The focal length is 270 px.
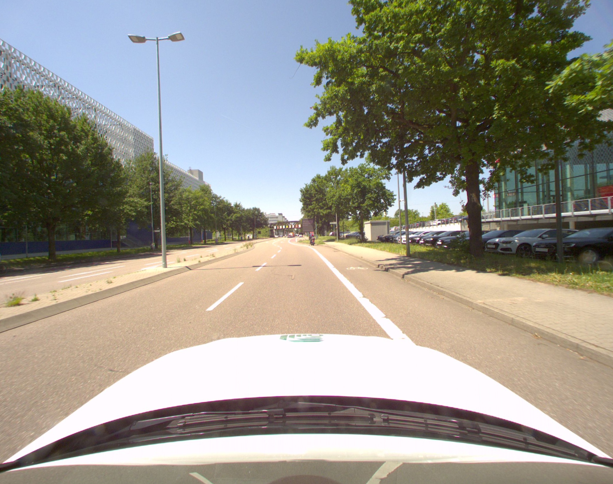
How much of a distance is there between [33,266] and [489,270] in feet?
115

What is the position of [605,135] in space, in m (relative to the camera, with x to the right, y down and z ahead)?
(8.34, -2.94, 7.69)

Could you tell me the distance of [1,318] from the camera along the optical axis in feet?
15.0

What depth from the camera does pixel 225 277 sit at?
32.1 ft

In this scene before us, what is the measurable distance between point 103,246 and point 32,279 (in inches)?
1903

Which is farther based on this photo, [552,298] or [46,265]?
[46,265]

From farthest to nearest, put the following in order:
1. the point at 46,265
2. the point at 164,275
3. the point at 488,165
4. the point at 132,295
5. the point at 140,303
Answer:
the point at 46,265, the point at 488,165, the point at 164,275, the point at 132,295, the point at 140,303

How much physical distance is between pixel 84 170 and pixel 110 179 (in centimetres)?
452

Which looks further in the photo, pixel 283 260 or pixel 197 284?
pixel 283 260

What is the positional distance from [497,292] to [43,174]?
128 feet

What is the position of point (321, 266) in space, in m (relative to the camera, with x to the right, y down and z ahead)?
(0.71, 1.11, 12.74)

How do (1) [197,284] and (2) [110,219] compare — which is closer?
(1) [197,284]

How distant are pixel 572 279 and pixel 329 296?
17.8 feet

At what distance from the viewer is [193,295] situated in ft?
22.3

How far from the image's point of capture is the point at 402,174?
551 inches

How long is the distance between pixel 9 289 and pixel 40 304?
689 centimetres

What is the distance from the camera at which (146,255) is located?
3407 centimetres

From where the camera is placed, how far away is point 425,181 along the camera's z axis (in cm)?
1556

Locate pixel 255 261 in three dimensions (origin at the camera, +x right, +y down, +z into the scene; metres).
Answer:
(-3.01, 1.11, 15.69)

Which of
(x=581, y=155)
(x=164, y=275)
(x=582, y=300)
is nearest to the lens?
(x=582, y=300)

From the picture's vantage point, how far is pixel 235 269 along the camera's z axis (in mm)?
12170

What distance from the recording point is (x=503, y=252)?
13.2 meters

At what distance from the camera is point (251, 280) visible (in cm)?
906
